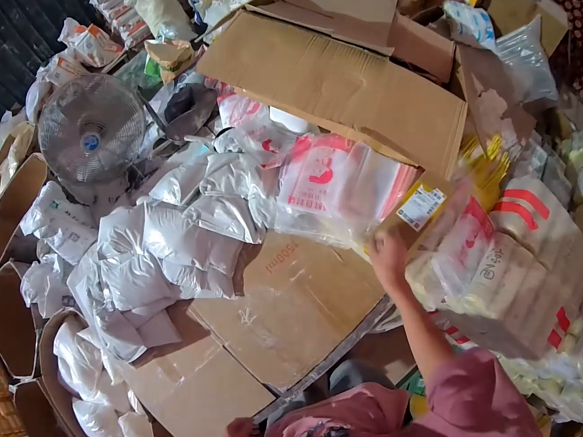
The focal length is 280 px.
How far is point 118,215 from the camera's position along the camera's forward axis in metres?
0.792

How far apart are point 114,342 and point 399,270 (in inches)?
34.39

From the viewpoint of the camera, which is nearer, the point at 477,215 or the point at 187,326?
the point at 477,215

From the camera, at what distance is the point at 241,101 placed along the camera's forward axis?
0.932 meters

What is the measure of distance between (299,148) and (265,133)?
0.486 feet

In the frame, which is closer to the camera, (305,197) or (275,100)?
(275,100)

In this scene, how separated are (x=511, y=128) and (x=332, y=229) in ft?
3.062

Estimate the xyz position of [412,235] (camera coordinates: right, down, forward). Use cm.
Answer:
(29.2, 4.6, 62.1)

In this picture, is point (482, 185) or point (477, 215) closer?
point (477, 215)

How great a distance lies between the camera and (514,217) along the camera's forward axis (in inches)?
27.24

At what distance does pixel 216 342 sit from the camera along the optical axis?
807 mm

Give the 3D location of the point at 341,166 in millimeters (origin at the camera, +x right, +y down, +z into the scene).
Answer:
(136, -142, 736)

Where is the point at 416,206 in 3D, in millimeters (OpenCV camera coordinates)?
(310, -25, 637)

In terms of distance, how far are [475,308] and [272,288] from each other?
0.637m

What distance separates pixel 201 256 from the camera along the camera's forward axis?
30.81 inches

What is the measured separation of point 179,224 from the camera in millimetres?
759

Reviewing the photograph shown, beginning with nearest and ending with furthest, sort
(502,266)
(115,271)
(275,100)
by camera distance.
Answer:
(275,100) → (502,266) → (115,271)

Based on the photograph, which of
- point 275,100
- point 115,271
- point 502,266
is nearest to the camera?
point 275,100

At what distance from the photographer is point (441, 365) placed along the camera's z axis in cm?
35.0

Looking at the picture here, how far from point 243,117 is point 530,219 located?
108.0 centimetres

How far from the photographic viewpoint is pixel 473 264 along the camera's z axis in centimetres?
71.2

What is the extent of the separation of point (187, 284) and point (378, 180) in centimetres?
64.4

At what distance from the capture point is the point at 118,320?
730mm
